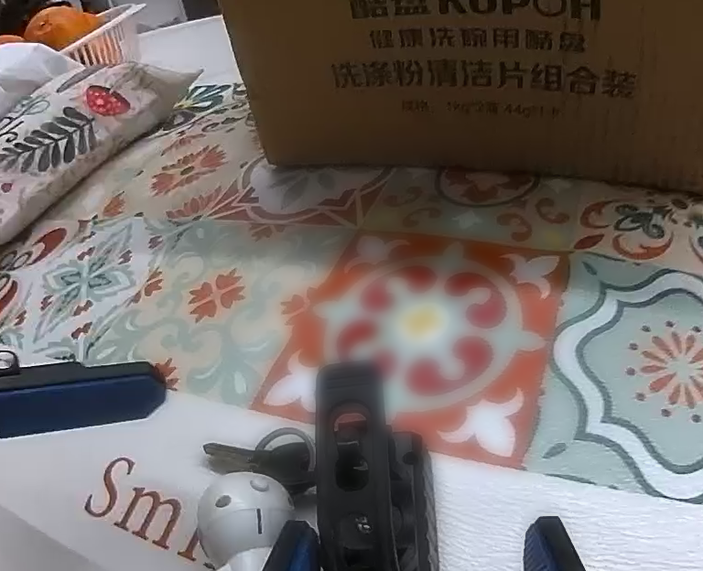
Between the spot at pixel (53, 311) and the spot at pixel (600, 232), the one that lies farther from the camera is the spot at pixel (53, 311).
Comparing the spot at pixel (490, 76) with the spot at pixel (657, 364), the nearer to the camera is the spot at pixel (657, 364).
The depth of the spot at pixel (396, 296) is 21.1 cm.
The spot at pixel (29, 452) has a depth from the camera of 19.5 cm.
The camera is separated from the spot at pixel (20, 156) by 32.8 cm.
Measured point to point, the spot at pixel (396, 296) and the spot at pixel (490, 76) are 10.4 cm apart.
